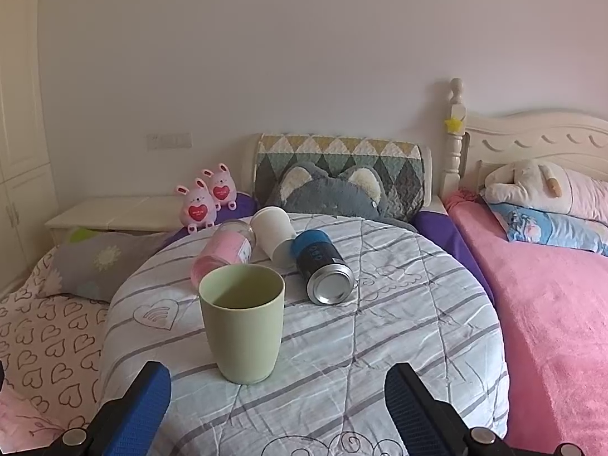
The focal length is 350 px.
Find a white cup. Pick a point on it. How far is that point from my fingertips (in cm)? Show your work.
Where the fingertips would meet: pixel (279, 373), depth: about 12.9 cm
White cup: pixel (271, 225), depth: about 55.1 cm
Ahead = object depth - fingertip depth = 55.1 - 12.9 = 42.2 cm
Right of the fingertips: about -0.9 cm
Down from the fingertips: about -12.1 cm
Distance = sqrt(ahead^2 + right^2 + down^2) = sqrt(42.2^2 + (-0.9)^2 + (-12.1)^2) = 43.9 cm
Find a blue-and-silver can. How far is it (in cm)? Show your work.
Location: (324, 270)
Opposite edges: (301, 274), (342, 259)
Apparent span = sqrt((342 - 301)^2 + (274 - 259)^2) = 44 px
Real span: about 5.7 cm
Depth = focal length * real span / apparent span = 350 * 5.7 / 44 = 45.3 cm
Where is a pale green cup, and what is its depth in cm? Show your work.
Location: (241, 297)
Opposite edges: (241, 264), (241, 383)
Apparent span = 383 - 264 = 119 px
Real span: about 11.9 cm
Depth = focal length * real span / apparent span = 350 * 11.9 / 119 = 35.0 cm
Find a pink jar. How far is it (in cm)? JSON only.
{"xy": [231, 245], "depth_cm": 47.6}
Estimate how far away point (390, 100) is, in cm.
123.3
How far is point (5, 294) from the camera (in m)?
1.574
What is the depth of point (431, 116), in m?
1.220
